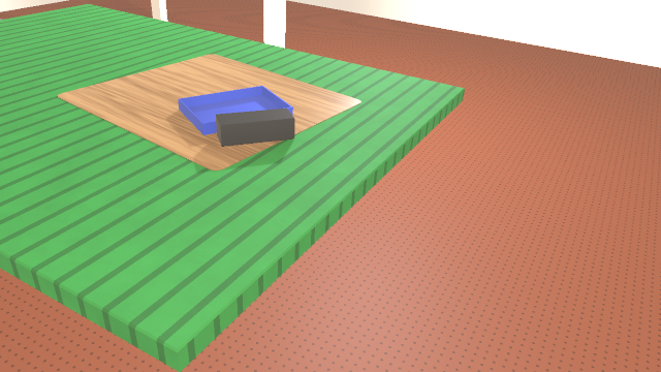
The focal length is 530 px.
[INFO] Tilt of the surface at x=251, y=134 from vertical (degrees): 0°
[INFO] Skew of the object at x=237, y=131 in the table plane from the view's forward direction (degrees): 68°
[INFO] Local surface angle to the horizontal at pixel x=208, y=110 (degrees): 1°
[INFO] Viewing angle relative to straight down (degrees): 60°
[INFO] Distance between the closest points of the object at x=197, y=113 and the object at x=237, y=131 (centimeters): 0.8 centimeters
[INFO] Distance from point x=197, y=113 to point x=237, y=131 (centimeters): 13.8 centimeters
